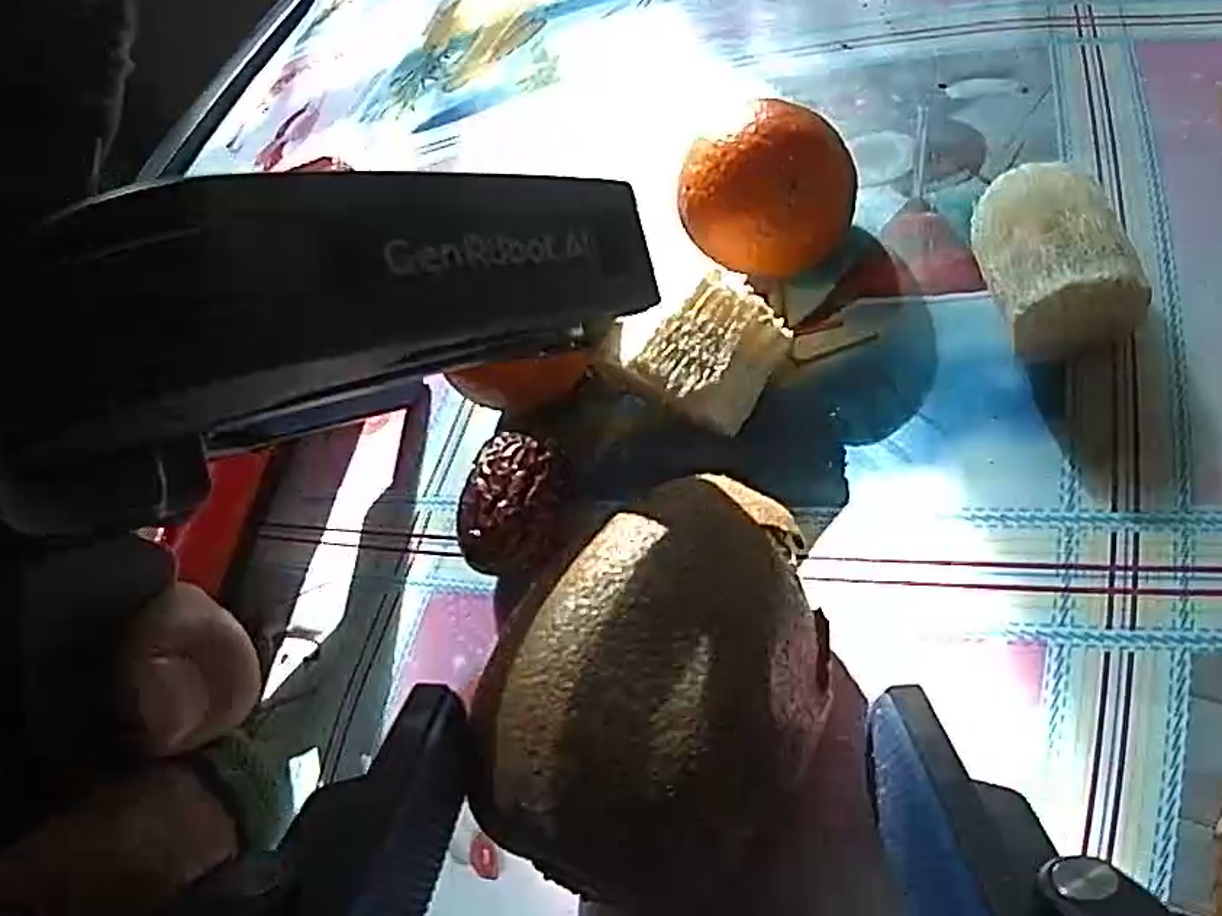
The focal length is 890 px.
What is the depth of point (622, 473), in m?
0.18
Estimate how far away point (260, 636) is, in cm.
20.1
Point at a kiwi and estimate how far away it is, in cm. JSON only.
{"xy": [653, 694], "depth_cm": 10.7}
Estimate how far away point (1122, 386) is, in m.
0.14
